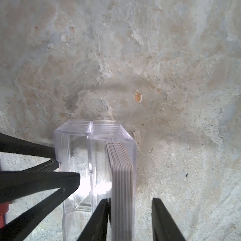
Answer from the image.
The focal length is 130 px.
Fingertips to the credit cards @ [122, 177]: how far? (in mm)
28 mm.
